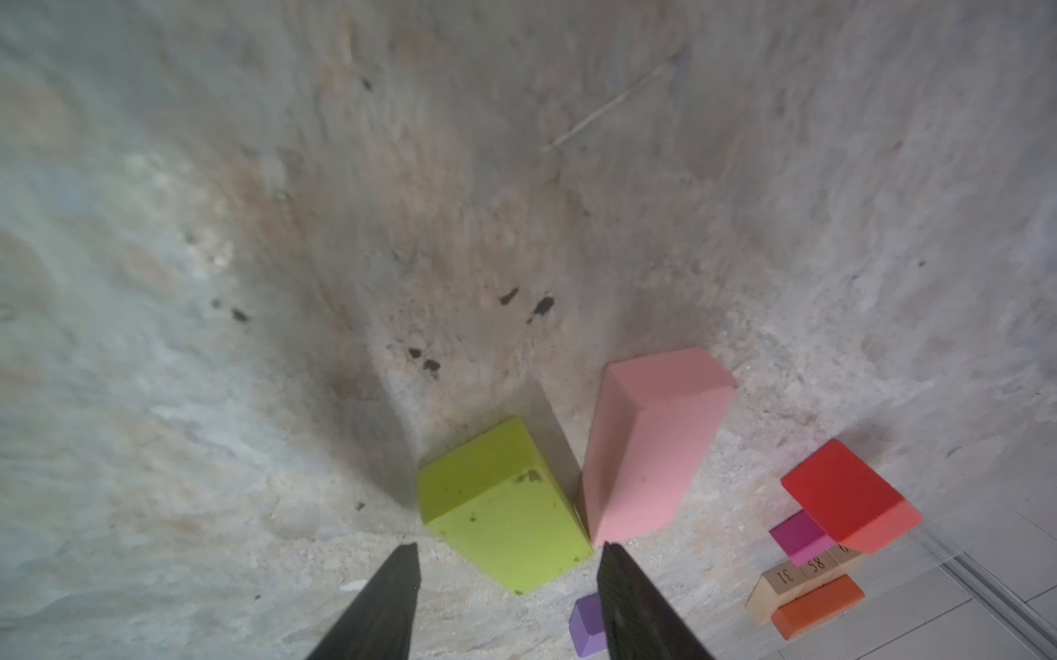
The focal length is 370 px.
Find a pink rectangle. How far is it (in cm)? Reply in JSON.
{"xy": [646, 457], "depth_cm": 9.5}
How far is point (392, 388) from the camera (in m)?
0.078
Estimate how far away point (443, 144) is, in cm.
5.6
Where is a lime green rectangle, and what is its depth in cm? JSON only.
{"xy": [502, 502], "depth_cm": 8.7}
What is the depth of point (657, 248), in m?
0.078
